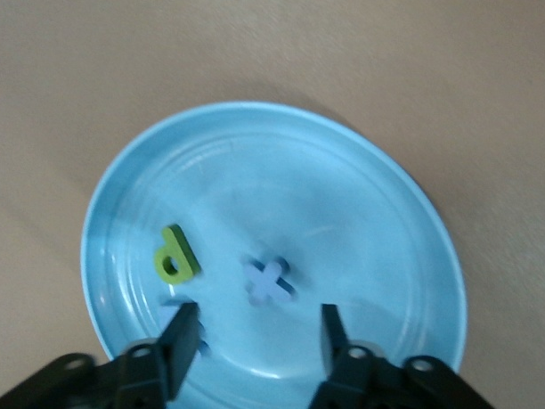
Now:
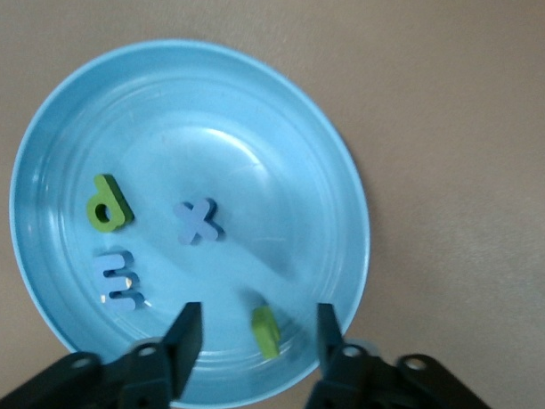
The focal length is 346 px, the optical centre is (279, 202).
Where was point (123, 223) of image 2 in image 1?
[190, 277]
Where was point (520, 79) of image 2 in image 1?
out of view
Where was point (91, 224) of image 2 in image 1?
[158, 275]
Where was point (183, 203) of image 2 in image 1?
[254, 263]
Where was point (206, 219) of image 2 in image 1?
[277, 282]
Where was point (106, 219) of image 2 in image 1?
[173, 271]
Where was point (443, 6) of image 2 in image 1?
out of view
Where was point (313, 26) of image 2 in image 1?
[408, 77]
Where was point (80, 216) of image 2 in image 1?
[147, 265]
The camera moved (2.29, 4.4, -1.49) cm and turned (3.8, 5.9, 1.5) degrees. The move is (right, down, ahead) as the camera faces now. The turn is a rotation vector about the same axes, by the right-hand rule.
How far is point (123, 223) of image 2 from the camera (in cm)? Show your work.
Same point in image 1: (190, 277)
Lens distortion: small
With the camera's turn undone = (190, 277) rotated by (-3.8, -5.9, -1.5) degrees = (151, 307)
Parallax in y = 307 - 223 = 84 px
Pixels from centre = 307 - 202 = 105 px
Depth = (focal length · move down - pixels from centre · move ahead) / parallax = (346 · 4.4 - 105 · (-1.49)) / 84 = (1522.4 - (-156.45)) / 84 = 1678.85 / 84 = 20.0 cm
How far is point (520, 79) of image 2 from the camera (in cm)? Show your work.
Same point in image 1: out of view, so can't triangulate
Depth ≈ 16.8 cm
